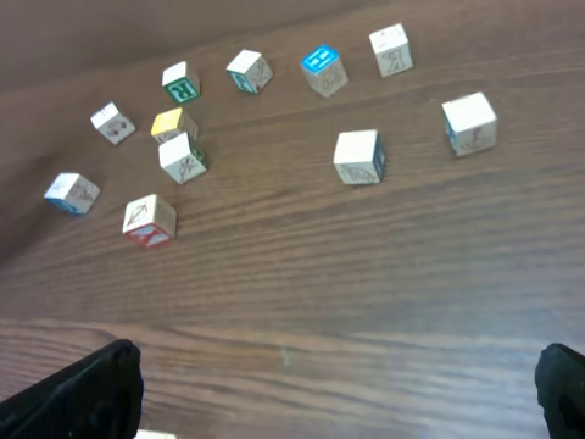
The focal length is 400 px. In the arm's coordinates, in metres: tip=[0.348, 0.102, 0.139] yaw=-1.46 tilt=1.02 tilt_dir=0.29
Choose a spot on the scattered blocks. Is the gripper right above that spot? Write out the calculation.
Scattered blocks: at (358, 156)
Spot straight below the gripper: (425, 420)
Gap right in the picture ≈ -0.028 m
Gap up in the picture ≈ 0.170 m
Picture right, in the arm's axes = (cos(yaw), sin(yaw)) = (cos(-1.46), sin(-1.46)) = (0.111, -0.994)
Picture up, in the arm's axes = (-sin(yaw), cos(yaw)) = (0.994, 0.111)
Move = gap right × picture right + gap up × picture up = -0.028 × (0.111, -0.994) + 0.170 × (0.994, 0.111) = (0.166, 0.047) m
Target = tip + move = (0.348, 0.102) + (0.166, 0.047) = (0.514, 0.149) m
Length of the move = √(0.166² + 0.047²) = 0.173 m
Lined up (within 0.02 m)? 0.173 ≥ 0.02, so no
